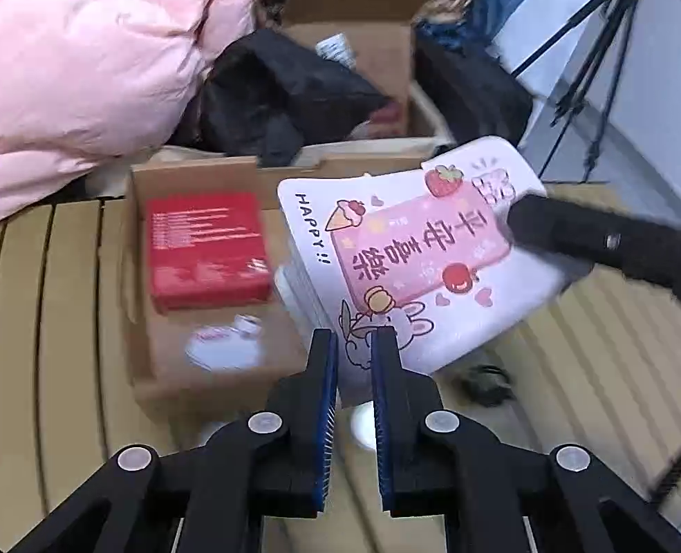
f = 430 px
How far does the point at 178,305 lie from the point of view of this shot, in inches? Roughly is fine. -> 12 inches
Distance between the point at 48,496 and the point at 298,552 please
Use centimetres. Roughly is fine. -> 18 centimetres
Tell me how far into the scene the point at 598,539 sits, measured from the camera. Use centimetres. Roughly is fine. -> 5 centimetres
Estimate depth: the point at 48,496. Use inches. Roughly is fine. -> 9 inches
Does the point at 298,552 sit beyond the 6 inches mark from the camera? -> yes
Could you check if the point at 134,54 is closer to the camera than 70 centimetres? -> yes
